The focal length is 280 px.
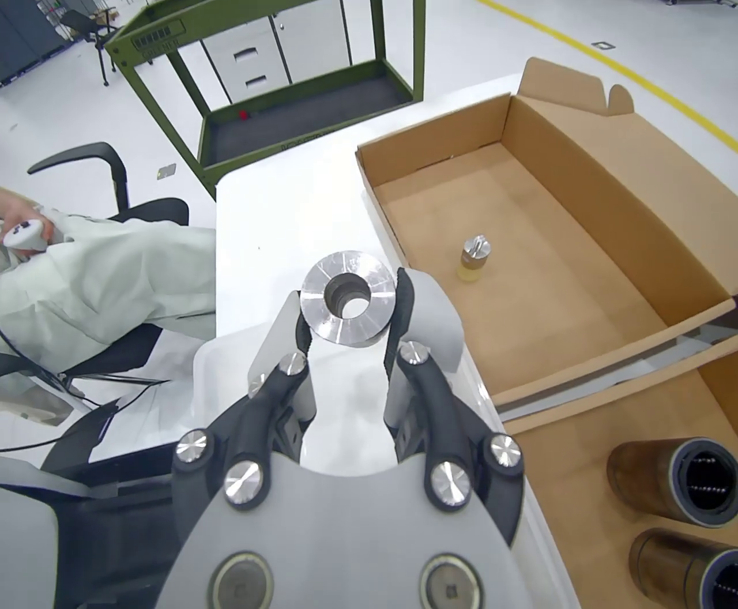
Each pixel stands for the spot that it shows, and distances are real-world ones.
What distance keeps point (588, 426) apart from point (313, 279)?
0.259m

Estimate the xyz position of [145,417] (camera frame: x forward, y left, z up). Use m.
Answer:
(0.549, 0.443, -0.259)

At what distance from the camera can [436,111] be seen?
44.8cm

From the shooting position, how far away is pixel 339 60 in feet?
4.879

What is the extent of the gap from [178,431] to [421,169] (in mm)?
639

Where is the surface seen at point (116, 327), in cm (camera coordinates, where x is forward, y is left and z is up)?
(46.9, 42.9, -6.2)

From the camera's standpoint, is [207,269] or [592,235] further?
[207,269]

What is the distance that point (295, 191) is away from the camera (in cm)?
42.9

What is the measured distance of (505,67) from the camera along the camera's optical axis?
151.9 cm

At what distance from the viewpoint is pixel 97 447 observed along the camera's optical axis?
52.9cm

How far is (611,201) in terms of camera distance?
0.829 ft

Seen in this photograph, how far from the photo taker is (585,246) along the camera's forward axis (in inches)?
11.22

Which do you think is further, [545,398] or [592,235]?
[592,235]

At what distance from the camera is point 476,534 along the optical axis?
1.97 inches

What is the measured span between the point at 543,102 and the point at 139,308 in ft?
2.230

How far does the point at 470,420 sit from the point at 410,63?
2249mm

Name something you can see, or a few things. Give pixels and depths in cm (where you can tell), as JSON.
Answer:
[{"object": "steel ring", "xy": [339, 327]}, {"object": "cardboard box", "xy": [605, 190], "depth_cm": 25.6}]

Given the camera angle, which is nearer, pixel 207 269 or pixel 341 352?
pixel 341 352
